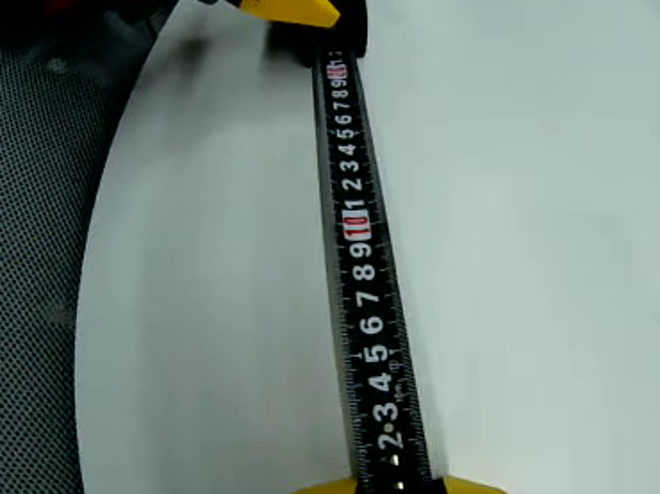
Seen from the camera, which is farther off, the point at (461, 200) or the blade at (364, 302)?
point at (461, 200)
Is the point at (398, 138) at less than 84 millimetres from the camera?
no
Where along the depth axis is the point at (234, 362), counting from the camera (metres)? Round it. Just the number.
0.14
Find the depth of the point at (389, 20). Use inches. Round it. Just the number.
8
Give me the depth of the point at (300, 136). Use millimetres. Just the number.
184
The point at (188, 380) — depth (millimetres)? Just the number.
144
